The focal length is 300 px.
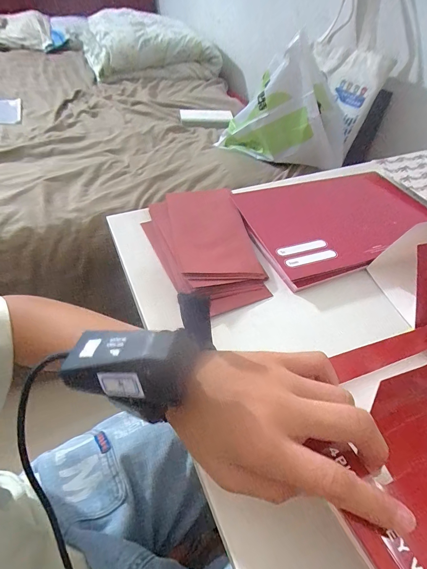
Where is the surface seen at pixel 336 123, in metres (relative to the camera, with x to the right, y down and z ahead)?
(0.299, -0.391, 0.736)

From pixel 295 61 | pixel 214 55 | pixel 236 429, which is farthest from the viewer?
pixel 214 55

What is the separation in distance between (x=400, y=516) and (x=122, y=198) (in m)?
0.654

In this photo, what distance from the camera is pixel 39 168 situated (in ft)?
2.313

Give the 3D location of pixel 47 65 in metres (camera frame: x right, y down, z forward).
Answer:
(-0.712, -0.941, 1.303)

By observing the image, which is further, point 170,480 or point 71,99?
point 71,99

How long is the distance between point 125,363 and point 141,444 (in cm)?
23.5

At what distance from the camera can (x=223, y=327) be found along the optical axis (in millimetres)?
302

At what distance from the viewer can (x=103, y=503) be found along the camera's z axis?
0.306 meters

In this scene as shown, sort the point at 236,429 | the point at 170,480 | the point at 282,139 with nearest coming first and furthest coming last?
the point at 236,429 < the point at 170,480 < the point at 282,139

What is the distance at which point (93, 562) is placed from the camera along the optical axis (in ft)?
0.855

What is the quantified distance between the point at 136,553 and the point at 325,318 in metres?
0.276

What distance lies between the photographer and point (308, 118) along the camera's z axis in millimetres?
656

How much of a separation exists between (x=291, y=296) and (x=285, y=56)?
562 mm

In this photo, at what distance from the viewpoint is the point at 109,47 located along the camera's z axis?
1.090 metres

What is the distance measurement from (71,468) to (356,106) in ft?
2.866

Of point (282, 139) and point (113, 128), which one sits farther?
point (113, 128)

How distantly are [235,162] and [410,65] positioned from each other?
45.5 cm

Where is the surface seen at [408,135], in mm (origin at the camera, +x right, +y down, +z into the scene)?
(474, -362, 737)

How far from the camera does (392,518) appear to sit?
14.0 cm

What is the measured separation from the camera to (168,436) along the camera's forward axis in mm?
335

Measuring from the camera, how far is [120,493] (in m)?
0.307

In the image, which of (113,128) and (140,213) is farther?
(113,128)
